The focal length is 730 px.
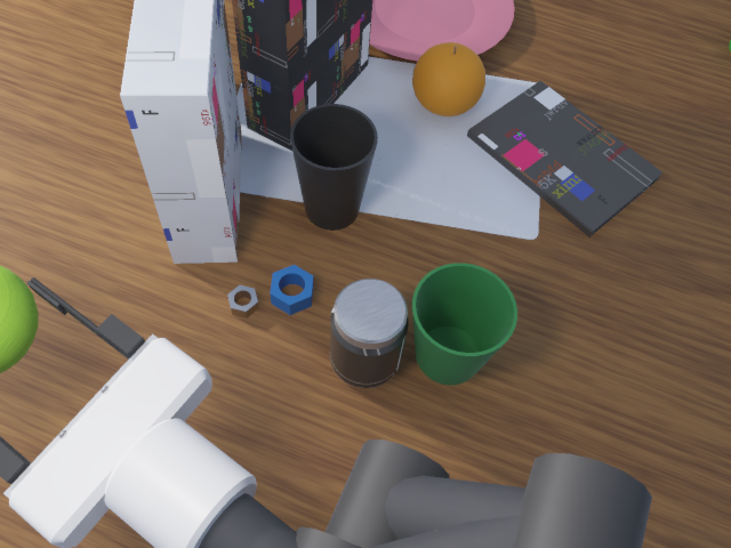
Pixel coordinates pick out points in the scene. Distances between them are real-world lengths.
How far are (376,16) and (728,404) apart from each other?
23.36 inches

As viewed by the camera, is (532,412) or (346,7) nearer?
(532,412)

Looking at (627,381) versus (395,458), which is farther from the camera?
(627,381)

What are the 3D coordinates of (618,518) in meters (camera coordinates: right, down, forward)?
(0.112, 0.109, 0.324)

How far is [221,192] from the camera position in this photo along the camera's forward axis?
2.039ft

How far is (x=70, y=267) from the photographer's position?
0.706 m

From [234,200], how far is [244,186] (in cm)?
6.7

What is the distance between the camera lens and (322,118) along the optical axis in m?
0.692

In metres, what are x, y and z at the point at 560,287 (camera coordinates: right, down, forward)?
(0.193, 0.013, 0.725)

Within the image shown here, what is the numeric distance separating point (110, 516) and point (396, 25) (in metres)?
0.641

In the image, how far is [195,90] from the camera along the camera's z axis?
52.6 centimetres

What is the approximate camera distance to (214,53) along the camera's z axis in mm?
569

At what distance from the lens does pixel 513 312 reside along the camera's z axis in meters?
0.603

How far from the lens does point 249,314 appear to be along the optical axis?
2.251 feet

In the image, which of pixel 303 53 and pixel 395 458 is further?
pixel 303 53

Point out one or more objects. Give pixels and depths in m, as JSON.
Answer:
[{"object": "book", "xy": [564, 156], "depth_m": 0.799}, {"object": "cup", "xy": [460, 321], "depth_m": 0.681}, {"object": "jar", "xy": [368, 332], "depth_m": 0.581}]

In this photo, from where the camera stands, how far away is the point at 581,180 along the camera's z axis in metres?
0.783

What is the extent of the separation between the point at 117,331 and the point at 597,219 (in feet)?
1.653
